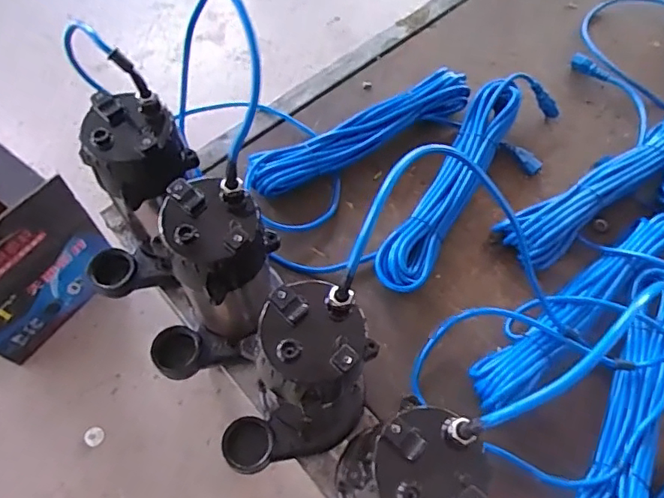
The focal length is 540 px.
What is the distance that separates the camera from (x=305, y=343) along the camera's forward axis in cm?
42.4

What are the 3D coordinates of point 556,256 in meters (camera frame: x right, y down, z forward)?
(0.289, 0.009, 0.699)

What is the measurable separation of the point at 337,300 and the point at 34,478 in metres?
1.265

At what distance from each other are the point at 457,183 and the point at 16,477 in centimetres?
127.4

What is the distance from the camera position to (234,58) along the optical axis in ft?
6.429

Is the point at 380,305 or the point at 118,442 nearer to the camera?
the point at 380,305

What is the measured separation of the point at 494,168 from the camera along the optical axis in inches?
31.03

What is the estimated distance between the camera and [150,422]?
1.370 m

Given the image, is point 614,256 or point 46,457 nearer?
point 614,256

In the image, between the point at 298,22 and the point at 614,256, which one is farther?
the point at 298,22

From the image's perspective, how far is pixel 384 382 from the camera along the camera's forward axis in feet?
2.083

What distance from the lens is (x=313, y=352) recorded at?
1.375 feet

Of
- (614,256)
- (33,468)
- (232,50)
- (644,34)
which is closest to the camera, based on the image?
(614,256)

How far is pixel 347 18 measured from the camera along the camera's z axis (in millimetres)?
2253

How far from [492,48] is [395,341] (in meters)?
0.549

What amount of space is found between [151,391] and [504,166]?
105.8 centimetres

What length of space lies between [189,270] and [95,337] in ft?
3.725

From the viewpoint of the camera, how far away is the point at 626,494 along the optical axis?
560 mm

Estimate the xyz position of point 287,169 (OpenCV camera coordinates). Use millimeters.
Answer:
(-60, -108, 734)

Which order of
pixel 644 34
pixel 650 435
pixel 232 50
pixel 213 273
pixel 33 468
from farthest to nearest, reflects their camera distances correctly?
1. pixel 232 50
2. pixel 33 468
3. pixel 644 34
4. pixel 650 435
5. pixel 213 273

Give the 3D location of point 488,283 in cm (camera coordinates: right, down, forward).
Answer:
(20.5, 4.5, 71.3)

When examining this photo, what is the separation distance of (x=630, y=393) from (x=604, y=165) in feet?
1.018

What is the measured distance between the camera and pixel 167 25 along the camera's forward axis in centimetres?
202.9
